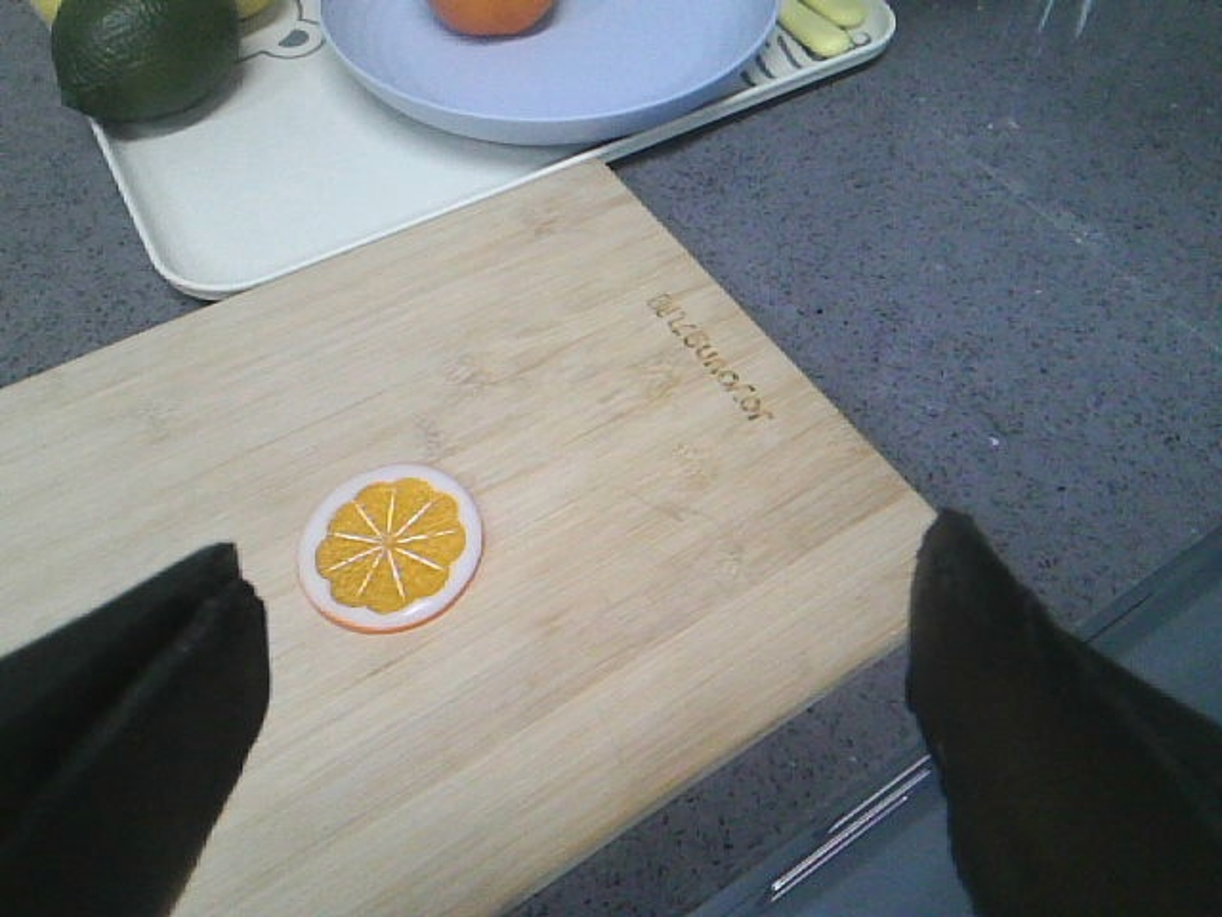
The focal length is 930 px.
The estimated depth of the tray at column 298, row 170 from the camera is 17 inches.
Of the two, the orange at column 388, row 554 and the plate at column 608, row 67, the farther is the plate.
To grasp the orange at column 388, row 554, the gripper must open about 2 inches.
